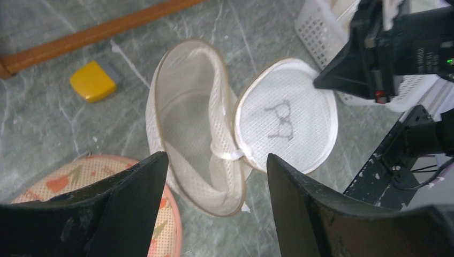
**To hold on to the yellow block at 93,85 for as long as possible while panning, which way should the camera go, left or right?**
Left

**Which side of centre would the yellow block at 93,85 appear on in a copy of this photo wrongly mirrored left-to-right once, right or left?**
Right

